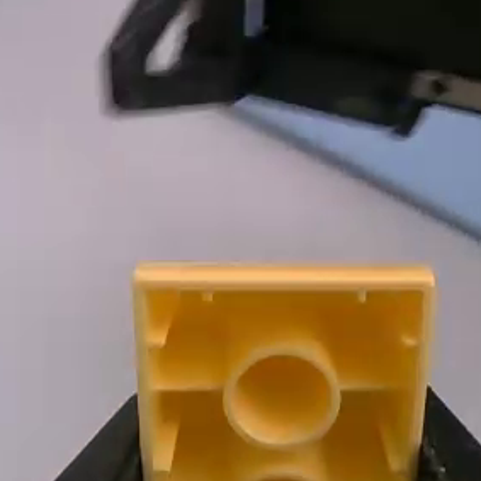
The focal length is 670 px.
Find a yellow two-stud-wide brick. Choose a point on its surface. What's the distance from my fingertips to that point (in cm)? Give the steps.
Where the fingertips would meet: at (279, 425), depth ≈ 9.5 cm
Yellow two-stud-wide brick: at (282, 374), depth ≈ 7.7 cm
Forward = object depth - fingertip depth = 7.7 - 9.5 = -1.8 cm
Right of the fingertips ≈ 0.0 cm
Down from the fingertips ≈ -1.2 cm
Distance = √(forward² + right² + down²) = √((-1.8)² + 0.0² + (-1.2)²) = 2.2 cm
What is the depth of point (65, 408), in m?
0.334
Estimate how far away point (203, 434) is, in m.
0.079
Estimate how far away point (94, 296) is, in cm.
39.0
